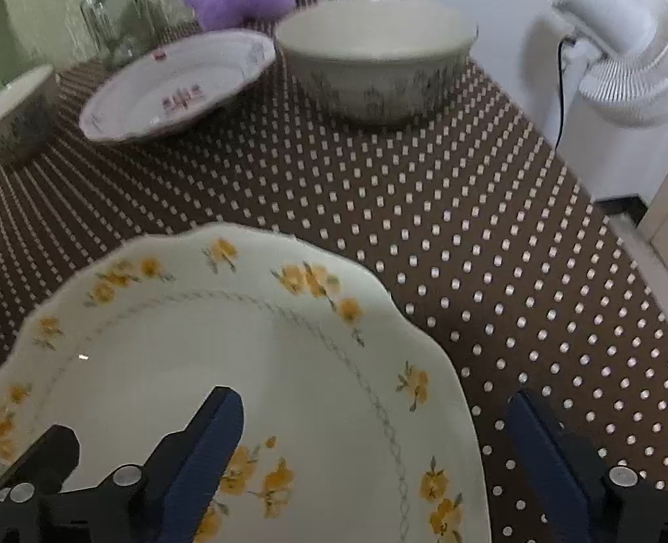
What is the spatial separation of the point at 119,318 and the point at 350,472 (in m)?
0.12

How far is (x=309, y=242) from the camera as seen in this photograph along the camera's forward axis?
0.20 m

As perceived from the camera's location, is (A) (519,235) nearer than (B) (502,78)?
Yes

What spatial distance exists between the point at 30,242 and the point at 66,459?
0.20 meters

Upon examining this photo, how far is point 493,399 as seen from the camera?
5.73 inches

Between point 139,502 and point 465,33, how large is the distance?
10.54 inches

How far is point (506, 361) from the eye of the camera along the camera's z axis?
154 mm

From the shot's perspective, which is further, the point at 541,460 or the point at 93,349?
the point at 93,349

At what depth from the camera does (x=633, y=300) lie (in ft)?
0.53

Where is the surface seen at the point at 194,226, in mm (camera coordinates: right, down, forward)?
(-80, -26, 221)

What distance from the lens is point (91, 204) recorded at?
9.82 inches

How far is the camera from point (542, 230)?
19.3cm

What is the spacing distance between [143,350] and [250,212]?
96 mm

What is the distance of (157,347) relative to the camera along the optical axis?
163 mm

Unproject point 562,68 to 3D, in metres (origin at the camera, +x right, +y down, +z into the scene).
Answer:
(0.331, -0.308, 0.475)

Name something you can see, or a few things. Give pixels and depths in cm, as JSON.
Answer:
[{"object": "pink flower", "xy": [181, 99], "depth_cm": 30.6}, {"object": "white fan", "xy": [631, 42], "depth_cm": 38.1}]

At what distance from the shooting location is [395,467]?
4.78 inches

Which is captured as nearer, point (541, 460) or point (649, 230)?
point (541, 460)
